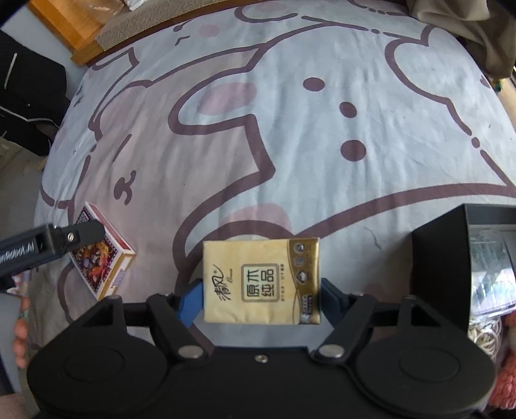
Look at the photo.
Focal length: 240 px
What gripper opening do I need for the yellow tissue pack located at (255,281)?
~6.1 centimeters.
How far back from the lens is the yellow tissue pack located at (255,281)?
~12.1 centimeters.
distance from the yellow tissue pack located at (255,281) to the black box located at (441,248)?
~10.9 centimeters.
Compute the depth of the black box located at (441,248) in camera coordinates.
~10.9 centimeters.
